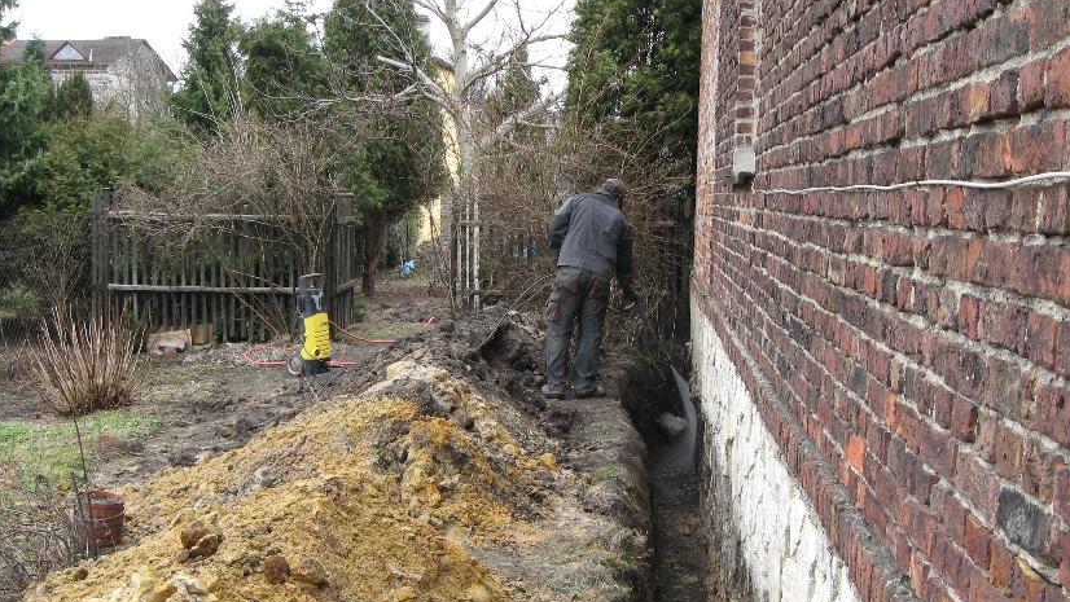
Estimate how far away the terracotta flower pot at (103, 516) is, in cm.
546.5
